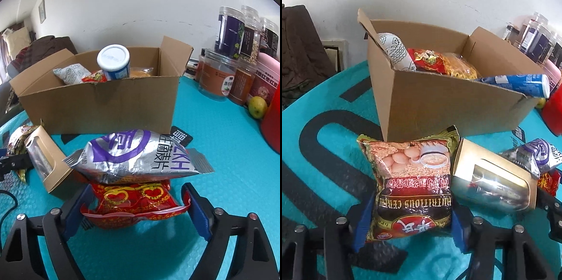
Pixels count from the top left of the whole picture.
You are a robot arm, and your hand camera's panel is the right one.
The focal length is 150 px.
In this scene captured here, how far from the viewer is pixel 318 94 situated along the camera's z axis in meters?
0.168

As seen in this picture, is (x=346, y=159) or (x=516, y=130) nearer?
(x=346, y=159)

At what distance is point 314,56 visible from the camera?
1.577ft

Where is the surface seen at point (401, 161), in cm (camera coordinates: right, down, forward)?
(-1.3, 1.4, 9.3)

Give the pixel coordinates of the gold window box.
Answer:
[493,180]

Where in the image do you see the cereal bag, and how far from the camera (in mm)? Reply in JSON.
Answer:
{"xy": [411, 180], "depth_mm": 87}

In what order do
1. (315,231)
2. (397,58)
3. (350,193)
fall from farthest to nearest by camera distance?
(397,58) > (350,193) > (315,231)

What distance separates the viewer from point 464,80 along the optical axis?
9.9 cm

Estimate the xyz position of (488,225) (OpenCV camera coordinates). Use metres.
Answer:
(0.039, 0.047, 0.068)

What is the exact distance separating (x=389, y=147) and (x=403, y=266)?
0.098m

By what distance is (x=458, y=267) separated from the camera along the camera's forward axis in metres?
0.094

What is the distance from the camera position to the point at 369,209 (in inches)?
3.30

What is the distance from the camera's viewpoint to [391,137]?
0.460ft

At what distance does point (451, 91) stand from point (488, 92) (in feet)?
0.123

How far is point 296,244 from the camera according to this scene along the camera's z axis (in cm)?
3.8

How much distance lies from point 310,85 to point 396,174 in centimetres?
68.5

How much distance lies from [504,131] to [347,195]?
239mm

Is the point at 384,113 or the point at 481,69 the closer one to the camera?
the point at 384,113

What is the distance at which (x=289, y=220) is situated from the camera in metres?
0.075
